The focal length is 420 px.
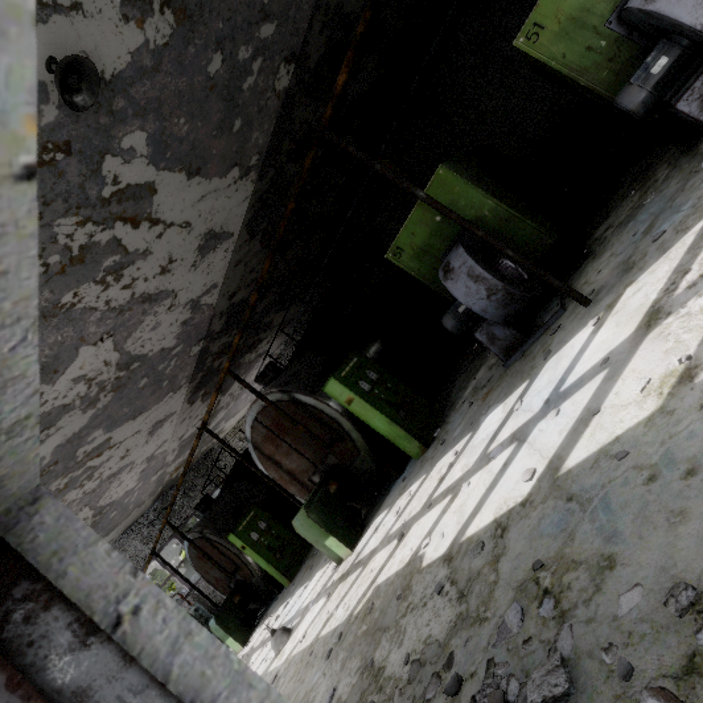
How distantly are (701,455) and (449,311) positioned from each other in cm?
540

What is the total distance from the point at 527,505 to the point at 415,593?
1796 mm

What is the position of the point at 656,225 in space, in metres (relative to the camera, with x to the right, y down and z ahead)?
(3.86, -1.62, 5.61)

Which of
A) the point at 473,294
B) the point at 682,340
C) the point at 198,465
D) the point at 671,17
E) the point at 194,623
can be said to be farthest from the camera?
the point at 198,465

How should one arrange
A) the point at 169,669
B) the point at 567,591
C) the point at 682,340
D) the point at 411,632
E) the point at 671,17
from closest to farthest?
the point at 169,669
the point at 567,591
the point at 682,340
the point at 411,632
the point at 671,17

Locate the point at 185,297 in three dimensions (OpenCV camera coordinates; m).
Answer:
(-4.41, -1.42, 10.90)

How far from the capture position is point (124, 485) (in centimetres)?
1595

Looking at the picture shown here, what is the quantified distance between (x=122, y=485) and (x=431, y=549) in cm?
1451

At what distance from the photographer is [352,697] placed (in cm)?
455

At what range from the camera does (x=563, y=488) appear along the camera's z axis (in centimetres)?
363

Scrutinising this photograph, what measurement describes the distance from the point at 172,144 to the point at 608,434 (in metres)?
7.58

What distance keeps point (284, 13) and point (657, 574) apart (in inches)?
370

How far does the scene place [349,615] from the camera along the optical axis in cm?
634

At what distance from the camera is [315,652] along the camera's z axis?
21.8 feet

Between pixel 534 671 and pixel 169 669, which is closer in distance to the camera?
pixel 169 669

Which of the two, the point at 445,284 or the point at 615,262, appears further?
the point at 445,284

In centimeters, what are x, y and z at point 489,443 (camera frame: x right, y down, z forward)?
(183, 122, 582)

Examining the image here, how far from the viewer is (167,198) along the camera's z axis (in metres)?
7.84

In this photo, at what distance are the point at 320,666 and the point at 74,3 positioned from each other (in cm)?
885

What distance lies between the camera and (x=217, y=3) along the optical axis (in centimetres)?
610

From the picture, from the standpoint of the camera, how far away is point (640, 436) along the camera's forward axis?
320cm

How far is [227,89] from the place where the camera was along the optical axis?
743 centimetres

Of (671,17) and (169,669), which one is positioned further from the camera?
(671,17)
